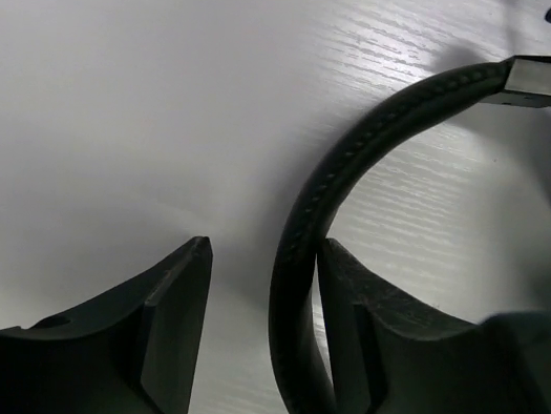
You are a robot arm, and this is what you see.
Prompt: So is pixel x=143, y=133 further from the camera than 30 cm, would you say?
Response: No

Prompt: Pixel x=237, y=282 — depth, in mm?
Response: The camera is 162 mm from pixel x=237, y=282.

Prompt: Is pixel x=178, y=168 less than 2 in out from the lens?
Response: No

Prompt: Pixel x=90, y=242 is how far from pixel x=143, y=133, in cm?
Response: I get 5 cm.

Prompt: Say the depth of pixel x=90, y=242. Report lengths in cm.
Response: 16 cm from the camera.

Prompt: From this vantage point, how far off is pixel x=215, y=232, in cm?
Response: It's about 16 cm away.

